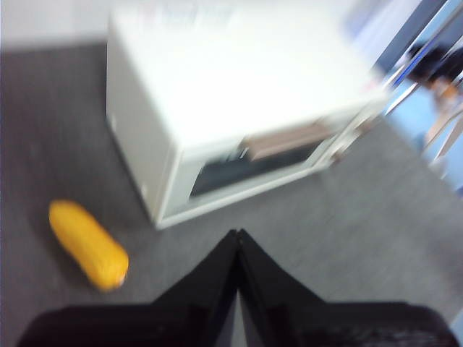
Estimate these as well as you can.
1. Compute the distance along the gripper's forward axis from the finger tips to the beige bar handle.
275mm
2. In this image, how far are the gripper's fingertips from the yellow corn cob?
332mm
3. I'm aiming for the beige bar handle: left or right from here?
right
